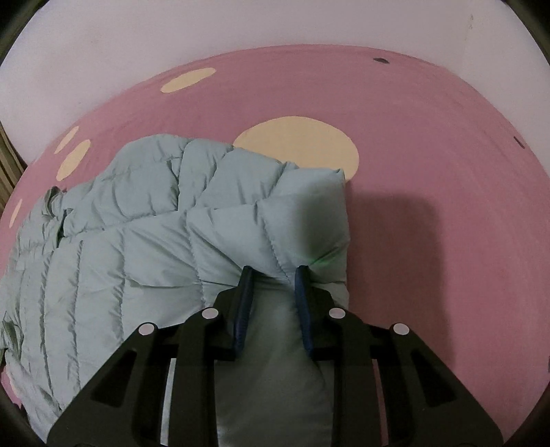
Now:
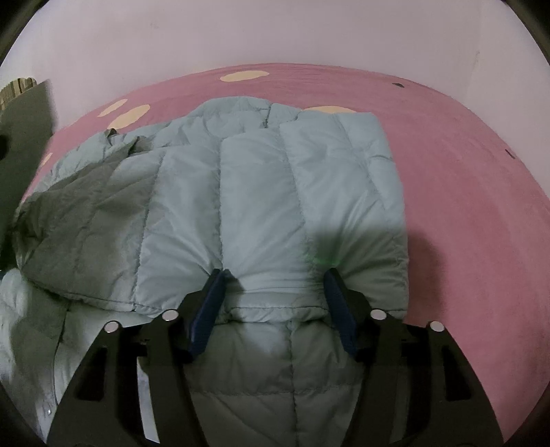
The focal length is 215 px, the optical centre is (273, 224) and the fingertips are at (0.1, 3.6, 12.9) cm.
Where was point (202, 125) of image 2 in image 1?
[112, 196]
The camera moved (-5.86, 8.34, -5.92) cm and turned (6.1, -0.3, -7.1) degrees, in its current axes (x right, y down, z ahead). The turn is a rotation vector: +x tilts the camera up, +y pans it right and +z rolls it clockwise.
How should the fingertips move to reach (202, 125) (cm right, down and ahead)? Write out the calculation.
In image 1: (112, 196)
Lens distortion: too large to triangulate
Depth by eye ~ 20.9 cm
Right of the camera ~ -7.7 cm
Down from the camera ~ -10.8 cm
Offset = (right, down, depth) - fingertips = (-7.7, -10.8, 20.9) - (0.1, 3.6, 12.9) = (-7.8, -14.4, 8.0) cm
Is that point where the fingertips would close? no
